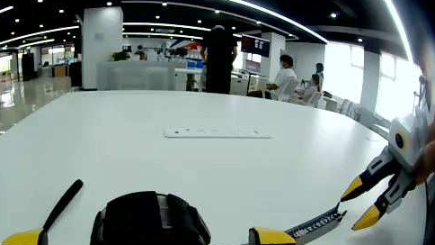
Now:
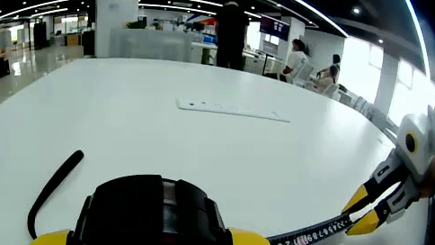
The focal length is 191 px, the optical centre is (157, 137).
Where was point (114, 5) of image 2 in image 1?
[99, 35]
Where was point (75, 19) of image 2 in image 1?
[62, 50]
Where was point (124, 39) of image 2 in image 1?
[110, 70]
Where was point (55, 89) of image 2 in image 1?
[49, 123]
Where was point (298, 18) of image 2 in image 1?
[278, 32]
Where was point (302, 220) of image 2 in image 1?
[289, 224]
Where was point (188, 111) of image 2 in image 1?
[175, 139]
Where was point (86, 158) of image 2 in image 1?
[85, 186]
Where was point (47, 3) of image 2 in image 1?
[34, 33]
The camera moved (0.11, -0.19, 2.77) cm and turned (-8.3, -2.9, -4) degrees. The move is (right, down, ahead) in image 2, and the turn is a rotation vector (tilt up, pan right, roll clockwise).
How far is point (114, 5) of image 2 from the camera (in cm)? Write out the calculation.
Match in image 1: (99, 35)
Lens distortion: too large to triangulate
Depth by eye ≈ 453.0 cm
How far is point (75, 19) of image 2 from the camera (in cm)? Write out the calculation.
Match in image 1: (62, 50)
Lens distortion: too large to triangulate
Depth by eye ≈ 490.8 cm
